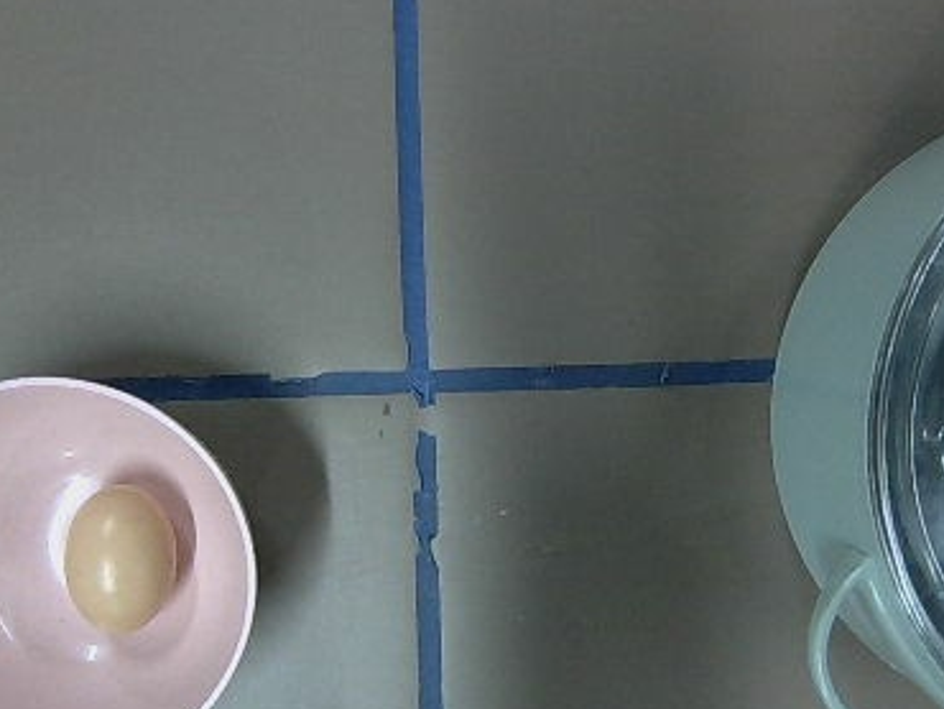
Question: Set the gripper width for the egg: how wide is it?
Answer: 1.6 in

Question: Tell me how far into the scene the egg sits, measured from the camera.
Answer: 18.2 in

